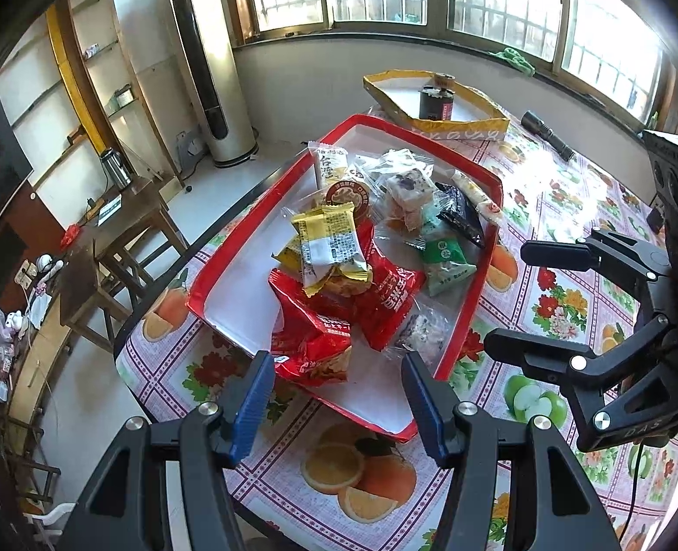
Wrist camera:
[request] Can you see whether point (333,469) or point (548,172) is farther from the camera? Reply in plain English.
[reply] Point (548,172), it's more distant.
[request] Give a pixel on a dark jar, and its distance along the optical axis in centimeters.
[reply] (435,102), 34.8 cm
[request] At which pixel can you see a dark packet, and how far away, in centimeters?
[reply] (461,216), 22.0 cm
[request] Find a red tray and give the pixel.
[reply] (468,314)
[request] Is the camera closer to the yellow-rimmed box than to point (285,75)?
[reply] yes
